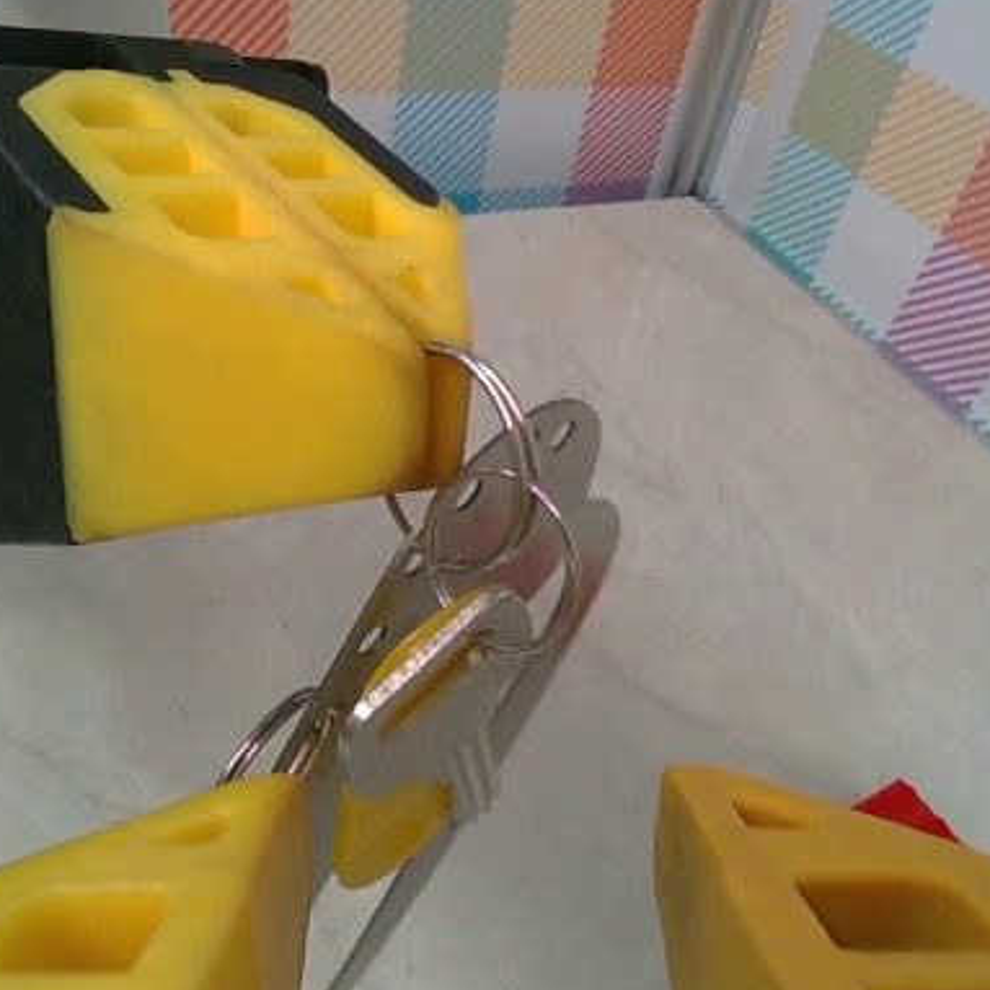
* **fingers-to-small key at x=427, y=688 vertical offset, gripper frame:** 0.6 centimeters up
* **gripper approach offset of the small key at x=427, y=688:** 1.2 centimeters
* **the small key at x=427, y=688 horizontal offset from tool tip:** 0.5 centimeters left
